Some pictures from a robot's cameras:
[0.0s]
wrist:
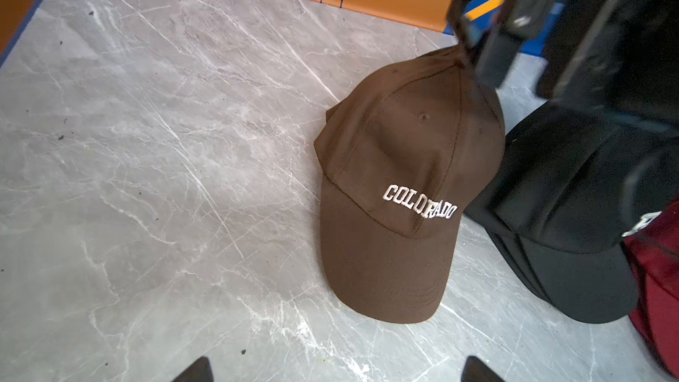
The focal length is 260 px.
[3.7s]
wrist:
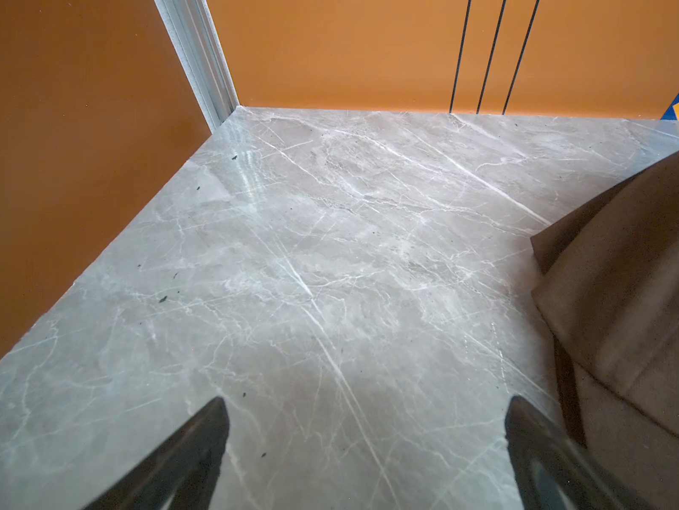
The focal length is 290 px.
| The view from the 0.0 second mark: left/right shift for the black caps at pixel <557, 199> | 225mm right. |
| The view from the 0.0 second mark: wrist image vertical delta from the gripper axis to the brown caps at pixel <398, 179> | 18mm up. |
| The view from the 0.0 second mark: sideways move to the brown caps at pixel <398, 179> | 53mm right. |
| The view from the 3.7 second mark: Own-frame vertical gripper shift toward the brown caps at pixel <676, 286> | Up. |
